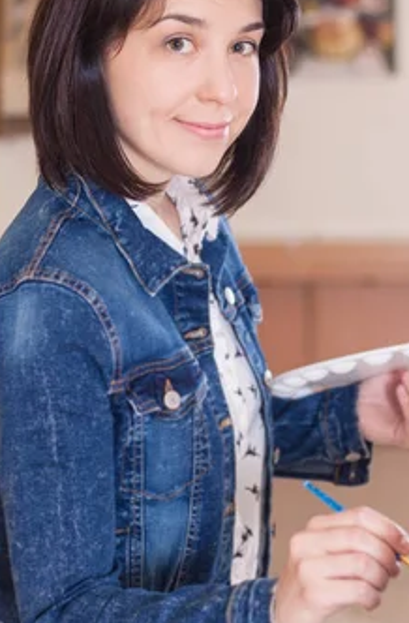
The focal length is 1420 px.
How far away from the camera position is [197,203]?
5.60ft

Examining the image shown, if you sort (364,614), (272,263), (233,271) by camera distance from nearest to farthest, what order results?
(233,271), (364,614), (272,263)

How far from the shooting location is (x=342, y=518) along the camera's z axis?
1202 millimetres

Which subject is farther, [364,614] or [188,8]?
[364,614]

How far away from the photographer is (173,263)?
1.53 m

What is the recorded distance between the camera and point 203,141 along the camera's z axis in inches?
58.1

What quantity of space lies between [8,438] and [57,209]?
261 mm

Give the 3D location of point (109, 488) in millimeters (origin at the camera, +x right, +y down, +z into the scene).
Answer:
(-90, 169, 1354)

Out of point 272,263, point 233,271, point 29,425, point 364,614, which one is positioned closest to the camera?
point 29,425

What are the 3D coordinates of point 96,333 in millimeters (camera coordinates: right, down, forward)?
(-104, 21, 1371)

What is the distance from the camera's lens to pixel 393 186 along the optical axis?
8343 millimetres

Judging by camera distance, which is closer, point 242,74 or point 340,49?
point 242,74

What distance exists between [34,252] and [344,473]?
0.66m

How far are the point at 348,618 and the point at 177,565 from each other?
12.2 ft

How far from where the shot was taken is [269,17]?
63.2 inches

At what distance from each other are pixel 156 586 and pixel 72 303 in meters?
0.32

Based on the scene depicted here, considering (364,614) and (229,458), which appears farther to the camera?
(364,614)

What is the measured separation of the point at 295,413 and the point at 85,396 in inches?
22.8

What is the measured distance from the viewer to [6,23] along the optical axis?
5.52 metres

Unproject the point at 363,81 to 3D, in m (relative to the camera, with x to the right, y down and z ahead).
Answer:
(0.93, -1.35, 8.30)

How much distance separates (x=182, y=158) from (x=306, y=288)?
20.7 ft

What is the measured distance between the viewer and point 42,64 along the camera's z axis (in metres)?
1.46

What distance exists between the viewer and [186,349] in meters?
1.48
